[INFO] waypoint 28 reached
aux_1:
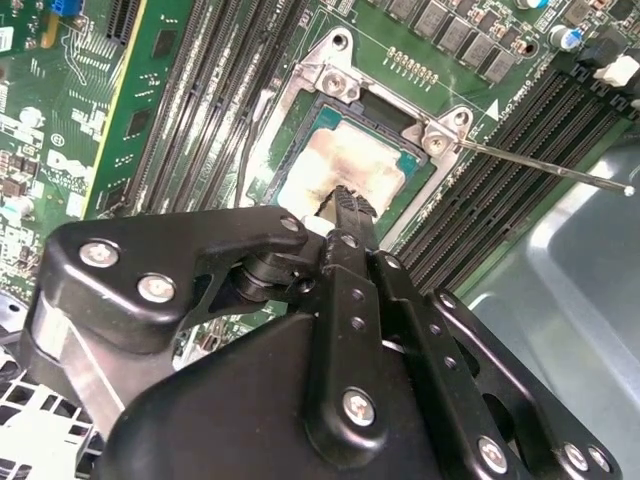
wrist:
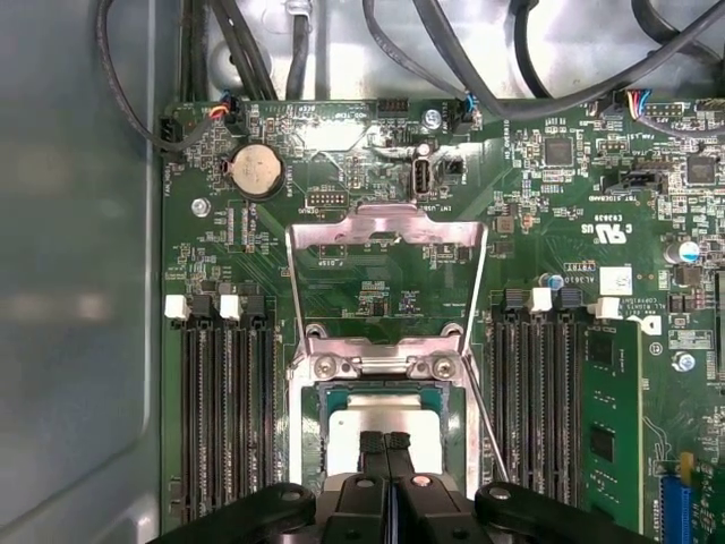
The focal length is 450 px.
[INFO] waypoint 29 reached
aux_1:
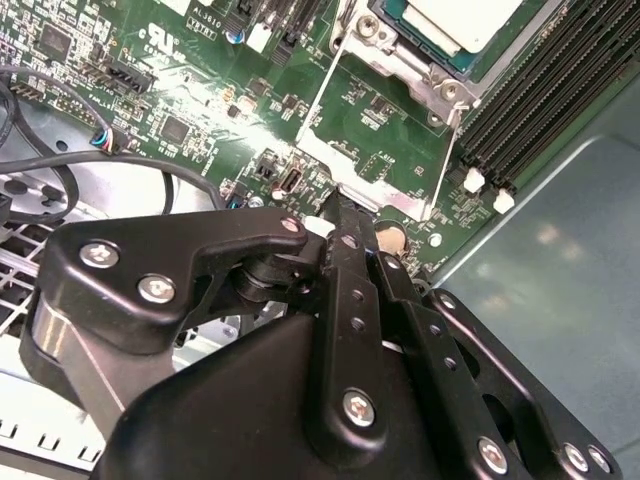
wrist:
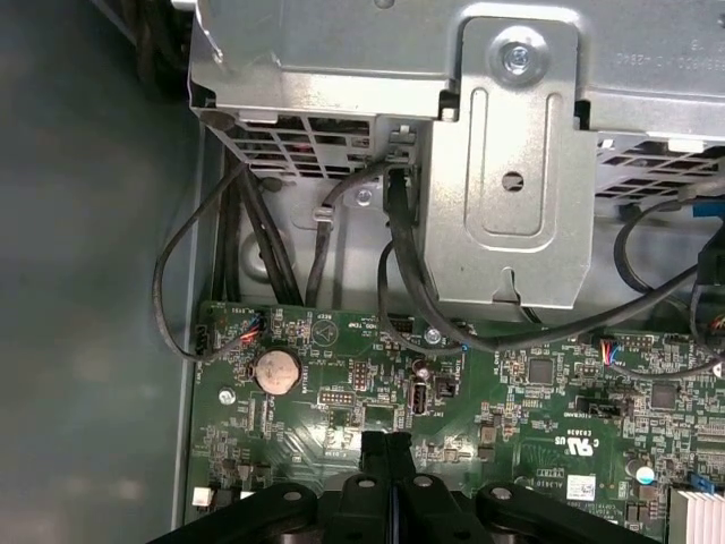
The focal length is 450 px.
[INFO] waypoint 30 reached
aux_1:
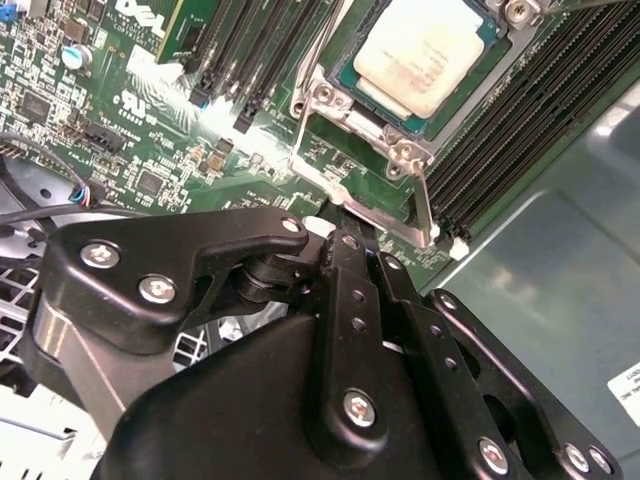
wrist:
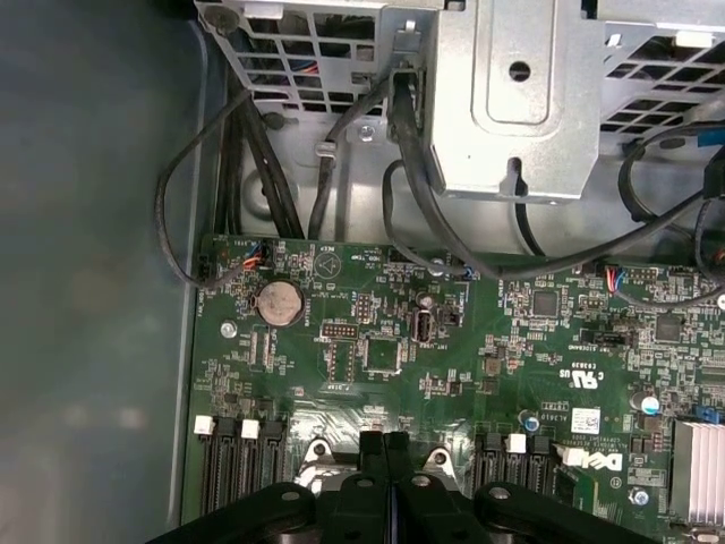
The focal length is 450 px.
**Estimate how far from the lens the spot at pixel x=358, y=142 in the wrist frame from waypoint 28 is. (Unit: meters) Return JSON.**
{"result_m": 0.183}

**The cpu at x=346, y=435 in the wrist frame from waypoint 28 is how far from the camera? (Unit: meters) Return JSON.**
{"result_m": 0.167}

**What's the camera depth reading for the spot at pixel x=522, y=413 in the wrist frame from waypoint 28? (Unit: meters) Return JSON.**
{"result_m": 0.177}

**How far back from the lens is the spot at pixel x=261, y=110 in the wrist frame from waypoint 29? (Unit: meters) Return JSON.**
{"result_m": 0.135}

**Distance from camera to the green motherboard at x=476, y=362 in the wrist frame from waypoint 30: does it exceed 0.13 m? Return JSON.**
{"result": true}

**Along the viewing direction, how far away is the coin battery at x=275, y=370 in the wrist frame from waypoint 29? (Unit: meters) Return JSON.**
{"result_m": 0.205}

